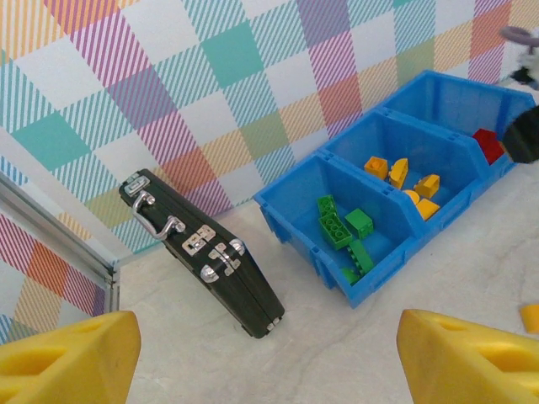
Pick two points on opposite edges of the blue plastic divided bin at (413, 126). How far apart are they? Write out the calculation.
True span ≈ 25.0 cm
Opposite edges: (362, 117), (450, 222)
Apparent span = √((450 - 362)² + (222 - 117)²) = 137 px
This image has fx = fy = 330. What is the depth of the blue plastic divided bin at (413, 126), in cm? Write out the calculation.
Depth = focal length · true span / apparent span = 330 · 25.0 / 137 = 60.2 cm
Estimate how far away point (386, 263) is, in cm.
48.9
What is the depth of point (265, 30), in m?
0.563
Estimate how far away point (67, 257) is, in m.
0.692
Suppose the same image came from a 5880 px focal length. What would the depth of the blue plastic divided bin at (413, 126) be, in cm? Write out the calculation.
Depth = focal length · true span / apparent span = 5880 · 25.0 / 137 = 1073.0 cm
